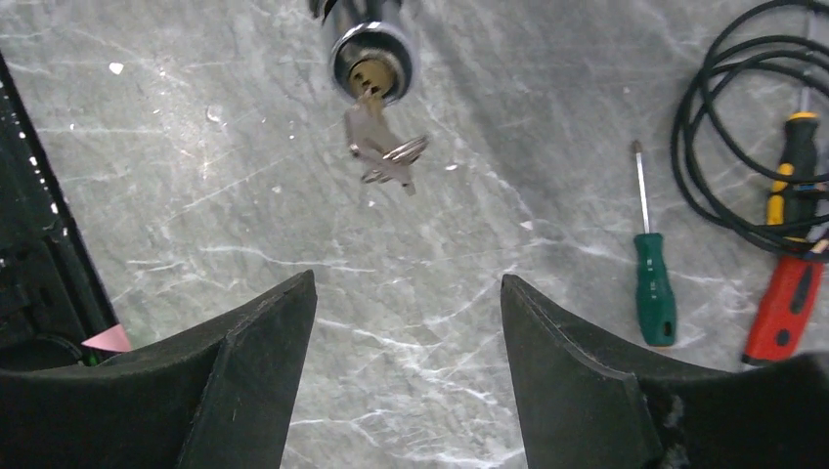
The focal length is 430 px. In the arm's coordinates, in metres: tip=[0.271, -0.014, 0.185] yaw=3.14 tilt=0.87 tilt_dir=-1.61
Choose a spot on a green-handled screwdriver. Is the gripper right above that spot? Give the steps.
Green-handled screwdriver: pixel (654, 293)
Going straight down, the gripper lands at: (406, 256)
Error right in the picture ≈ 0.186 m
Error up in the picture ≈ -0.028 m
Picture right, in the arm's axes = (cos(yaw), sin(yaw)) = (cos(3.14), sin(3.14)) = (-1.000, 0.002)
Picture up, in the arm's axes = (-sin(yaw), cos(yaw)) = (-0.002, -1.000)
Move = error right × picture right + error up × picture up = 0.186 × (-1.000, 0.002) + (-0.028) × (-0.002, -1.000) = (-0.186, 0.028) m
Target = tip + move = (0.271, -0.014) + (-0.186, 0.028) = (0.085, 0.014) m
Distance to move = √((-0.186)² + 0.028²) = 0.188 m
Lined up (within 0.02 m)? 0.188 ≥ 0.02, so no
